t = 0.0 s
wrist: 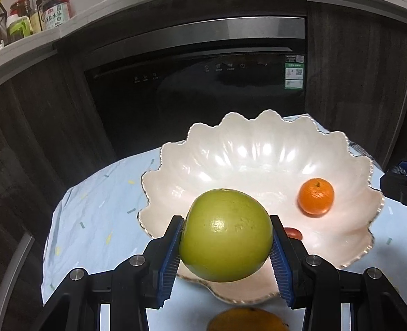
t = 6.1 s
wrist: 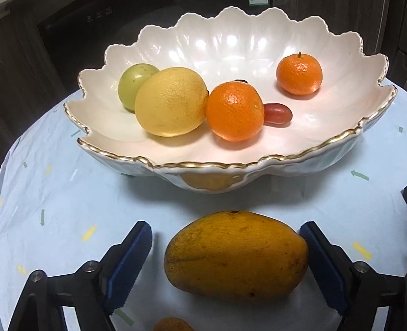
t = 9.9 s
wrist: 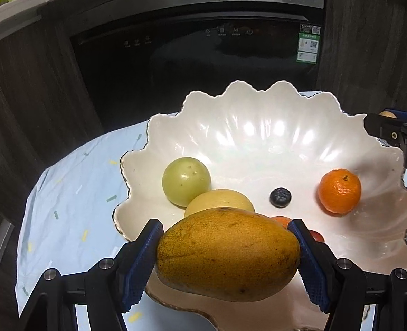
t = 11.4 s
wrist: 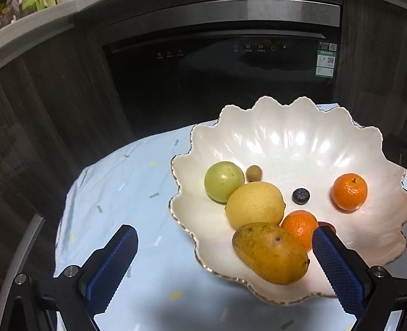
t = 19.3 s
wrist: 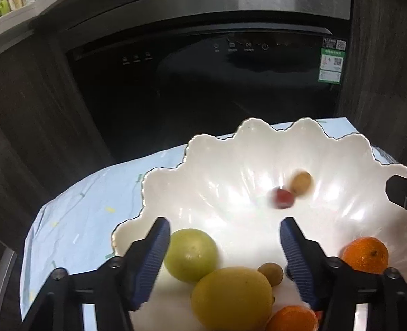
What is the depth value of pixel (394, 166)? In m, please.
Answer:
Roughly 0.150 metres
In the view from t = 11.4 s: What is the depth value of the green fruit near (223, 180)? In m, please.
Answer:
Roughly 0.235 metres
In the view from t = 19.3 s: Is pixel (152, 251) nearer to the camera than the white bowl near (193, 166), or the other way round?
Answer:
Pixel (152, 251)
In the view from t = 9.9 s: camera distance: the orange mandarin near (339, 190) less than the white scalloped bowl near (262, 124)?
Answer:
Yes
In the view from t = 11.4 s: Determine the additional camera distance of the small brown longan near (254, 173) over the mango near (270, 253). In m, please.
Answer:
Roughly 0.105 metres
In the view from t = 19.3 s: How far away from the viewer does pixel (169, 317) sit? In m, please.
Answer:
Roughly 0.139 metres
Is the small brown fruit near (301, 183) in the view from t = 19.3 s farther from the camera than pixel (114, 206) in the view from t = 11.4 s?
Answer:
No
